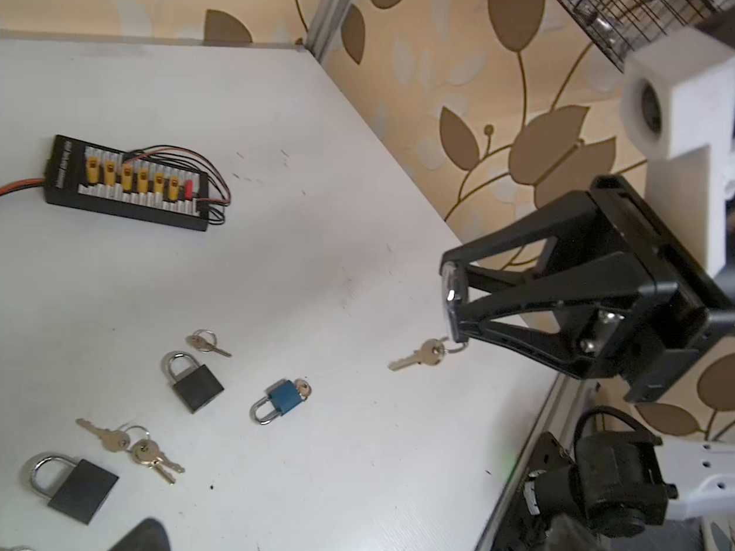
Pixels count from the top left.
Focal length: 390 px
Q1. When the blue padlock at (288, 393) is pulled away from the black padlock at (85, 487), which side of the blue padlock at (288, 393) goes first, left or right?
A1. right

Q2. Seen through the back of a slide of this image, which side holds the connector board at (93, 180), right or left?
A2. right

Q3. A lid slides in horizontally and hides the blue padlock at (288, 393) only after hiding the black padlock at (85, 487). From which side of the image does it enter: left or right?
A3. left

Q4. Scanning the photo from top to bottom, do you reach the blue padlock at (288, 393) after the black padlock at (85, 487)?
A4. no

